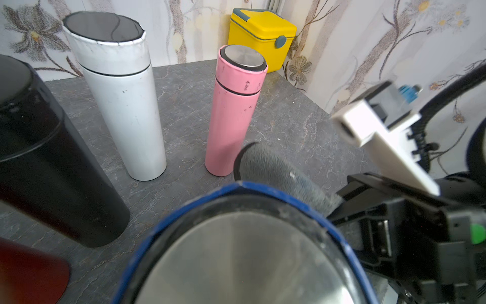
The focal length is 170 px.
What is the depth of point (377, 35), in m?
0.51
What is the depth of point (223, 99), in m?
0.22
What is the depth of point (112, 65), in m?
0.16
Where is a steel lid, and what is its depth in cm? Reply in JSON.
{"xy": [242, 56], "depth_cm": 20.3}
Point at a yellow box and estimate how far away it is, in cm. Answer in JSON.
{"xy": [260, 30], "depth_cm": 51.8}
